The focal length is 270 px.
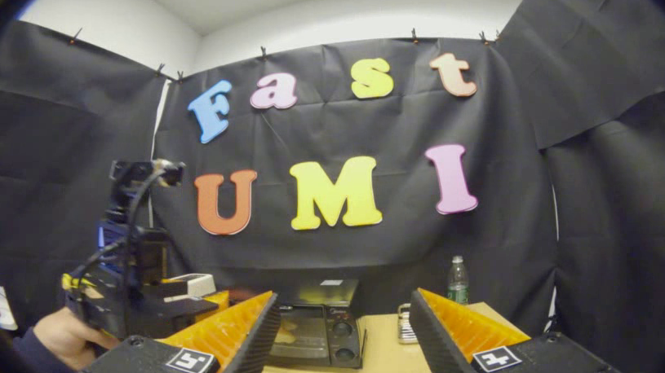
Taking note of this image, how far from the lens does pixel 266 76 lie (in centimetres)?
130.7

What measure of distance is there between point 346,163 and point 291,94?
50.5 centimetres

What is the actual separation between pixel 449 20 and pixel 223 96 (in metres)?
1.65

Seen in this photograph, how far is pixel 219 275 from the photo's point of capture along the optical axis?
1.01m

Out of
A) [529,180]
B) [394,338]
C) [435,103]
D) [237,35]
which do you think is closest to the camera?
[394,338]

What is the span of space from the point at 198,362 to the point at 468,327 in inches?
4.57

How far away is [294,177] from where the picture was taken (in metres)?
1.11

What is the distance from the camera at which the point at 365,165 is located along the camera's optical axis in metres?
1.07

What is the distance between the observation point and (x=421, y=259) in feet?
3.01

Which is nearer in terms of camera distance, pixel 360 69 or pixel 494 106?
pixel 494 106

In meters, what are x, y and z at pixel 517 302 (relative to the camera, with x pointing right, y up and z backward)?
(0.749, -0.532, -0.769)

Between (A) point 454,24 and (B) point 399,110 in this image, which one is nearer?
(B) point 399,110

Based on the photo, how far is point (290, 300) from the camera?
494mm

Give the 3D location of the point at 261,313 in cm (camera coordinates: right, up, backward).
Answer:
(-3.9, -7.7, -12.2)

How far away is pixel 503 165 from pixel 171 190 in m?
1.53

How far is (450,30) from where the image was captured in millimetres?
1290

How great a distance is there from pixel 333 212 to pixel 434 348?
94.4 centimetres

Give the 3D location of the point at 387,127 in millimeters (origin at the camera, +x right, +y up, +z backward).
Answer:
(237, 290, -1087)

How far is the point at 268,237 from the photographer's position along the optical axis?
1.04 metres

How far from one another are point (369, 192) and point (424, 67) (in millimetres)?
772

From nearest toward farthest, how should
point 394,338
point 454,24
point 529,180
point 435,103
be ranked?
point 394,338
point 529,180
point 435,103
point 454,24

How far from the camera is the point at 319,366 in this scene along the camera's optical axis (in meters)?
0.46

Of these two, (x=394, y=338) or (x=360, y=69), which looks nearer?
(x=394, y=338)
